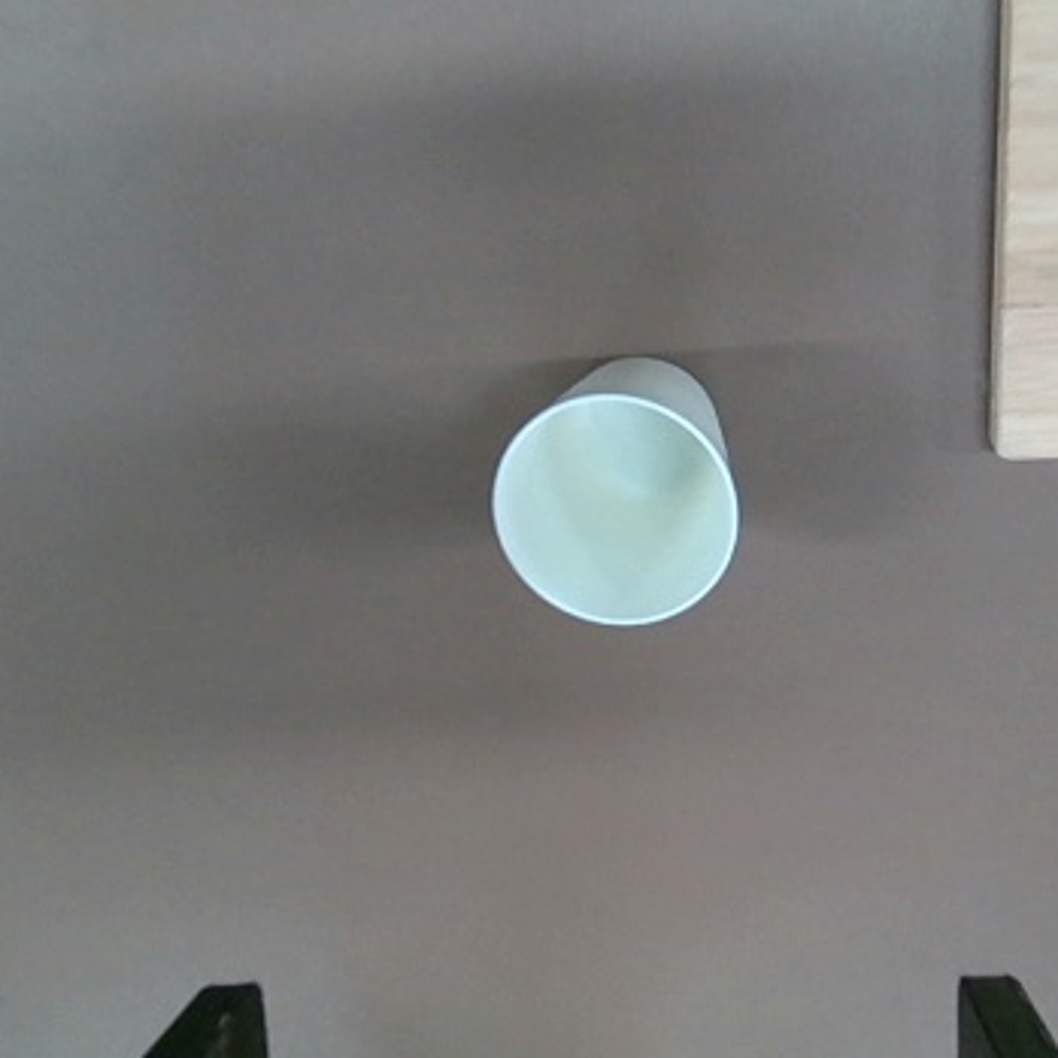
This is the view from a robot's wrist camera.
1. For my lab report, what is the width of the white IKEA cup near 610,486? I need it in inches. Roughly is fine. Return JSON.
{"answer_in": 3}
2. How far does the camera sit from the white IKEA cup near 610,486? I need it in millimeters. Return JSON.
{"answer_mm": 442}
